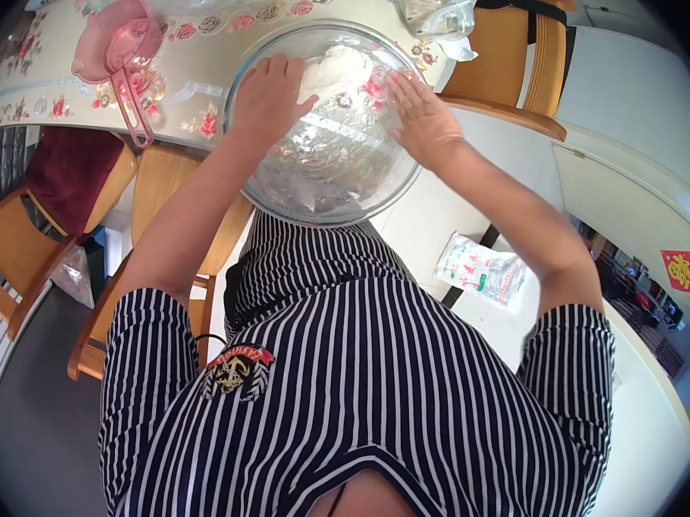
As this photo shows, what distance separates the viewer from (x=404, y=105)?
1.108 feet

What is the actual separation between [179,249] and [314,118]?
12.36 inches

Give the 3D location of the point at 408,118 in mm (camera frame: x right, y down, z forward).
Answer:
(93, -201, 334)

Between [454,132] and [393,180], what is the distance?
15.0 centimetres

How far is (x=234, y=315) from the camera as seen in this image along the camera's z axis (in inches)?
13.07

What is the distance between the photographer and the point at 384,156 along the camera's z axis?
436 millimetres

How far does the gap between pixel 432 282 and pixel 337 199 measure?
1.45 metres

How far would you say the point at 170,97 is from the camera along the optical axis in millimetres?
303

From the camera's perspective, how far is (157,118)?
0.31 meters

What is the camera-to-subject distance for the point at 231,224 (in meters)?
0.77

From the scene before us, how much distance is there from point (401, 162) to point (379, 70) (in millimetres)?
163

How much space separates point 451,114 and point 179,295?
38.6 centimetres

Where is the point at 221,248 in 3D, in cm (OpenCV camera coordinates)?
(-39.7, -3.5, 78.7)

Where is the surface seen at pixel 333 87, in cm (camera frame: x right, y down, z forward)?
(-1.5, -26.1, 34.3)

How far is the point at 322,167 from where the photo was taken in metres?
0.45

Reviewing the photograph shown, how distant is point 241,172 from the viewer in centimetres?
27.6

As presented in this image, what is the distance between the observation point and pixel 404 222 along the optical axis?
1.73 metres
